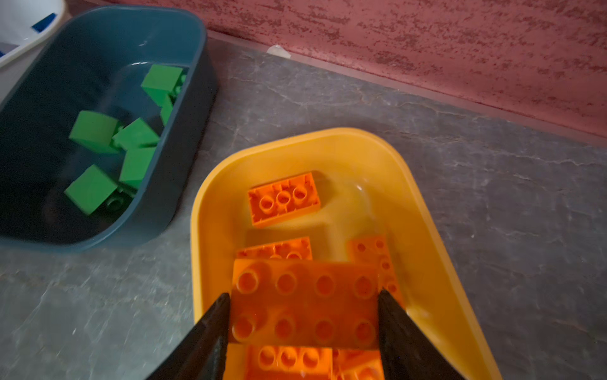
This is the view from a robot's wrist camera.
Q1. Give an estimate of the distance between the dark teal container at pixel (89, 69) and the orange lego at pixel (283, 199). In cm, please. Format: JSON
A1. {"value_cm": 27.7}

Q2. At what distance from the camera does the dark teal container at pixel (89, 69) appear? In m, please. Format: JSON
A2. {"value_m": 0.252}

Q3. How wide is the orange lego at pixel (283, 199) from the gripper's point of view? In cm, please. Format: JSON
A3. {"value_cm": 3.5}

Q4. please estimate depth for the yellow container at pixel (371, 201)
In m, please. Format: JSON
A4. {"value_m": 0.209}

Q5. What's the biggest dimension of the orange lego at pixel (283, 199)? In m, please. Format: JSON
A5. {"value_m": 0.064}

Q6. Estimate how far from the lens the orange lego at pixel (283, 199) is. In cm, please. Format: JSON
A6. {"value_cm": 20.4}

